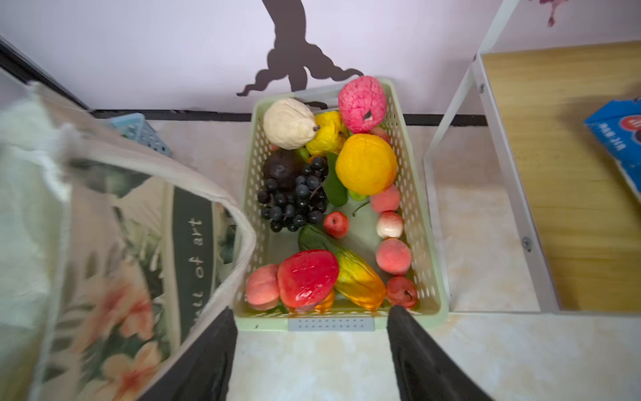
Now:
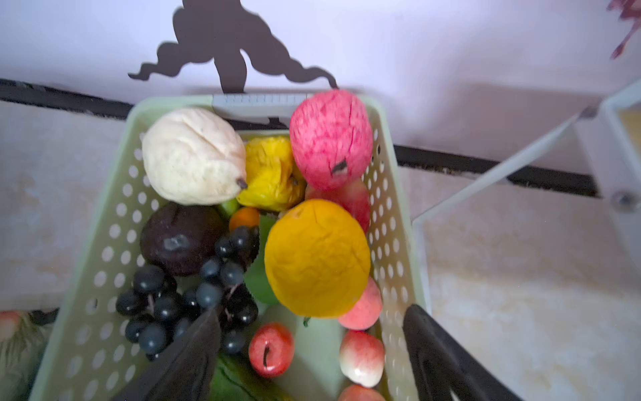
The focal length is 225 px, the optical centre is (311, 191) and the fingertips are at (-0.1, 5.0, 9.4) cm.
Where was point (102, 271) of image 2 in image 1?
[250, 188]
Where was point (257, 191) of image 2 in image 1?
[321, 140]
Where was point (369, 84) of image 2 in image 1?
[386, 74]
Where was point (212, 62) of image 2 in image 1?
[287, 77]
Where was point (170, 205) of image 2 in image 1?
[277, 149]
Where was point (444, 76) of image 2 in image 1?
[434, 59]
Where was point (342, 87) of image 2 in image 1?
[366, 75]
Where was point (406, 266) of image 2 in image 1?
[410, 174]
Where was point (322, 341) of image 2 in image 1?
[364, 222]
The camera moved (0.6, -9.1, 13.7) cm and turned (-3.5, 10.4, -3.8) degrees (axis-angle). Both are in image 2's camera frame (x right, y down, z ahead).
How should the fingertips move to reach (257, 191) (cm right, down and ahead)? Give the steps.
In image 1: (321, 140)
Lens distortion: small, but non-square pixels can throw off triangulation
Depth by eye ≈ 18.5 cm
Right of the camera = (x - centre x) · depth / focal length = (257 - 311) · 18.5 / 225 = -4.4 cm
Down from the camera = (y - centre y) · depth / focal length = (191 - 191) · 18.5 / 225 = 0.0 cm
From the fingertips = (right, down, depth) - fingertips = (-4.4, 0.0, 18.5) - (-0.1, 5.0, 9.4) = (-4.3, -5.0, 9.1) cm
Would the fingertips close on that exact spot? no
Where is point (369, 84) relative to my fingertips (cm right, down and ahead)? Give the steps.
In image 1: (386, 74)
Lens distortion: small, but non-square pixels can throw off triangulation
Depth by eye ≈ 24.4 cm
Right of the camera ≈ 6.3 cm
Down from the camera ≈ -10.9 cm
From the fingertips = (right, down, depth) - fingertips = (6.3, -10.9, 24.4) - (-0.1, 5.0, 9.4) = (6.4, -15.9, 15.0) cm
Would the fingertips close on that exact spot? no
